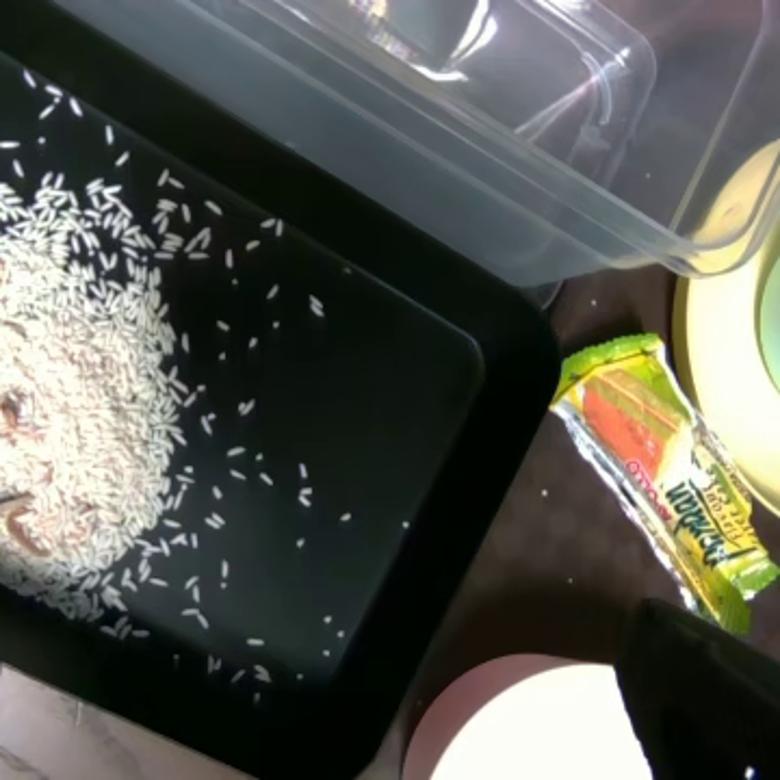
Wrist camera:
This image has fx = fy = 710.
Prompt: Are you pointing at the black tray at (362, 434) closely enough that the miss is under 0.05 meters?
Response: nope

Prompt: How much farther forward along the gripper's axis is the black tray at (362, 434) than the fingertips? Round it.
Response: 0.17 meters

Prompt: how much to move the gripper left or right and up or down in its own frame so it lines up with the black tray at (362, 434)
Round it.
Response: 0.03 meters right, 0.07 meters down

